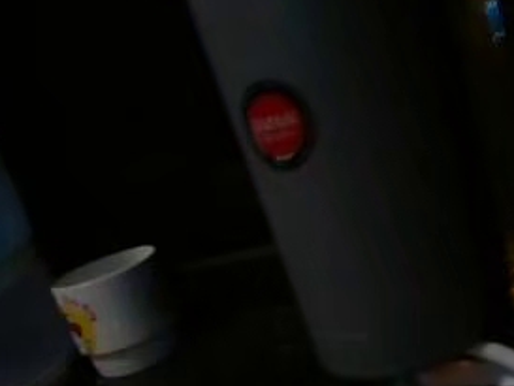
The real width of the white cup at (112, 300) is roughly 7.6 cm.
